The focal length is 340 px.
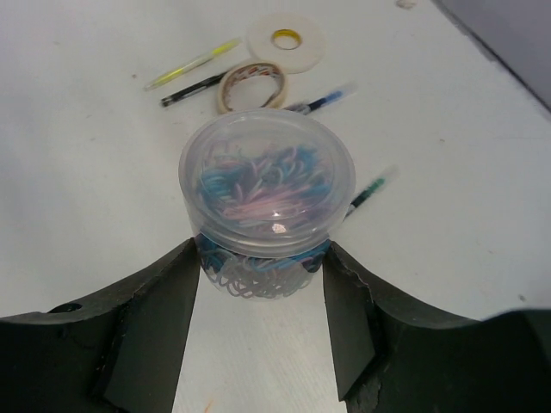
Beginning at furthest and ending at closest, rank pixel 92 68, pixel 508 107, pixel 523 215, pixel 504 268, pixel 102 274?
pixel 508 107 > pixel 92 68 > pixel 523 215 > pixel 504 268 > pixel 102 274

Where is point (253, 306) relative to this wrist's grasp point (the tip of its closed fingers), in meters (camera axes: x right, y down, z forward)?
(-0.016, 0.077, 0.184)

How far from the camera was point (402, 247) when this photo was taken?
37.3 cm

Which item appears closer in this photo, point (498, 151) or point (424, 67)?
point (498, 151)

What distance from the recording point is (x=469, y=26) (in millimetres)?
556

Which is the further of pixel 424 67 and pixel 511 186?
pixel 424 67

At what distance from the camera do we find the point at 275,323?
0.329 m

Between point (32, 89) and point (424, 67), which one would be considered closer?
point (32, 89)

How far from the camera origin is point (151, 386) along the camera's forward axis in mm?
89

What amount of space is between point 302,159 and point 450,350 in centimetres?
8.3

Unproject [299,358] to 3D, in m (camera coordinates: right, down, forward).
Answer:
(0.022, 0.139, 0.318)

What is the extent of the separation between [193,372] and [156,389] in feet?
0.779

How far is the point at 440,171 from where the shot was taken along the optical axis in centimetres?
41.9

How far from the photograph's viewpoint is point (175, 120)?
0.412 meters

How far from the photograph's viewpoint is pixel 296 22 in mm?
492

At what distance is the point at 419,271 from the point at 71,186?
1.281 ft

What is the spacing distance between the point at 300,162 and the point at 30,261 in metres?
0.335

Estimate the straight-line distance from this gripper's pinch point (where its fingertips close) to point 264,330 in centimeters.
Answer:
20.1

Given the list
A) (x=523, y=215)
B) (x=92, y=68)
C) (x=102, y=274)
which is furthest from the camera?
(x=92, y=68)

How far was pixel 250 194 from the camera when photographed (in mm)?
110

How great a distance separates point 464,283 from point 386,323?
35.4cm

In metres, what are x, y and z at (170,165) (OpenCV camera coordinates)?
(-0.121, -0.053, 0.386)

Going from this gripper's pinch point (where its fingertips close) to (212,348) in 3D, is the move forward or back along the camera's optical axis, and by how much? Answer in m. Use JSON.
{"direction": "forward", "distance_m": 0.165}

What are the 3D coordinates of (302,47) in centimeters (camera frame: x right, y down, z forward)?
(3.8, -23.1, 47.2)

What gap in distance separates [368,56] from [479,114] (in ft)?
0.577

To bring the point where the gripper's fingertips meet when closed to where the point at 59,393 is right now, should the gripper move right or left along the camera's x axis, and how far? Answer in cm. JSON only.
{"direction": "left", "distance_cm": 3.0}

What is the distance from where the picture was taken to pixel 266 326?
1.072 ft
